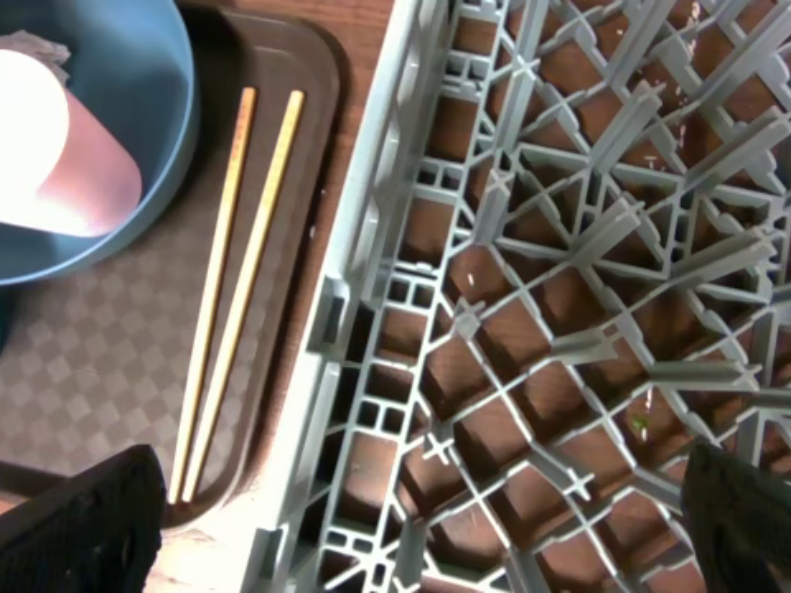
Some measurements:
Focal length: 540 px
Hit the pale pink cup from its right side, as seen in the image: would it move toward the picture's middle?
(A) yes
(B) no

(B)

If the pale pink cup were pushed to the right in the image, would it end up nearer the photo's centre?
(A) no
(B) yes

(B)

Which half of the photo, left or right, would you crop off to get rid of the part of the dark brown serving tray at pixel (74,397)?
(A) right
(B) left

(B)

